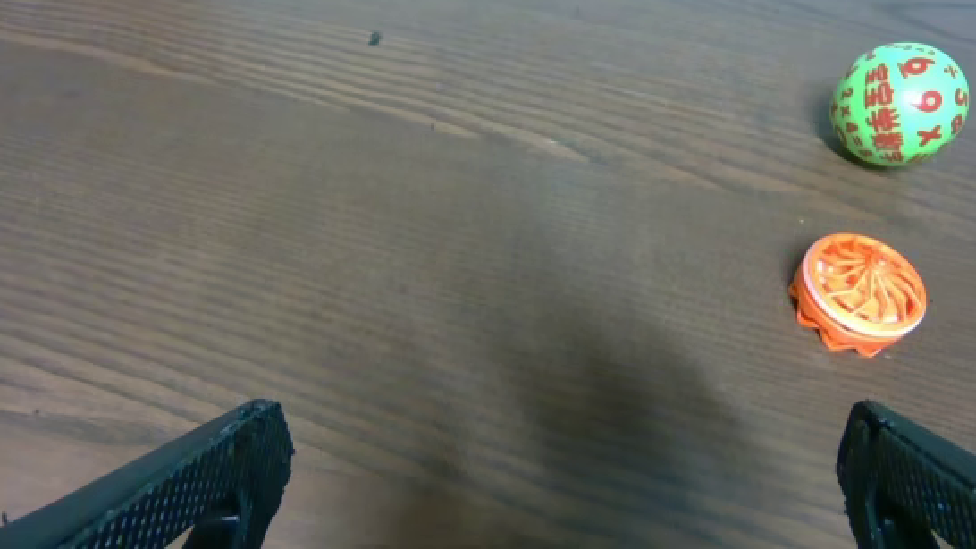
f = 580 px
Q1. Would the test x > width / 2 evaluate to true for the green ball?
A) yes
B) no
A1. A

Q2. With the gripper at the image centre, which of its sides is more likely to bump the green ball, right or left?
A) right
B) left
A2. A

